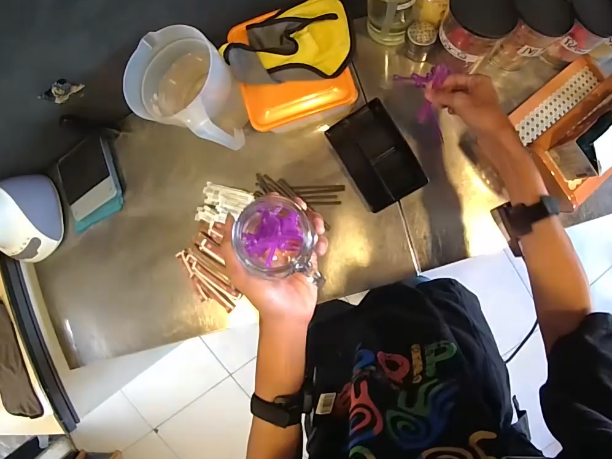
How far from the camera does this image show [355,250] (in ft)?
2.011

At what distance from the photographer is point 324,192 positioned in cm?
61.8

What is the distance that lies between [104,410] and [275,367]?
1.781 m

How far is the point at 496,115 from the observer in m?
0.381

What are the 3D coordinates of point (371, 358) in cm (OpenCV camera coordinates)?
(7.4, 14.7, 41.0)

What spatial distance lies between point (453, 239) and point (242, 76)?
1.346 feet

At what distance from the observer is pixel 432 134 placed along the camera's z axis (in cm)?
59.1

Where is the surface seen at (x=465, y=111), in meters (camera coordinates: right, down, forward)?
(0.181, -0.142, 0.397)

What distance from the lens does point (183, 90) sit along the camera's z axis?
1.805 feet

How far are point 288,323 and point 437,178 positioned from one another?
36.6 centimetres

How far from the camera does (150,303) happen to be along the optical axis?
686 mm

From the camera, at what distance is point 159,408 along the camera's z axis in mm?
1527

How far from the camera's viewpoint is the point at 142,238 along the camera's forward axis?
2.247ft

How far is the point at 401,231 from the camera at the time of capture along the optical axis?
59.5 centimetres

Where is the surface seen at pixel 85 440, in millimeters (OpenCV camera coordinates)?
(-1397, 1215, 1749)
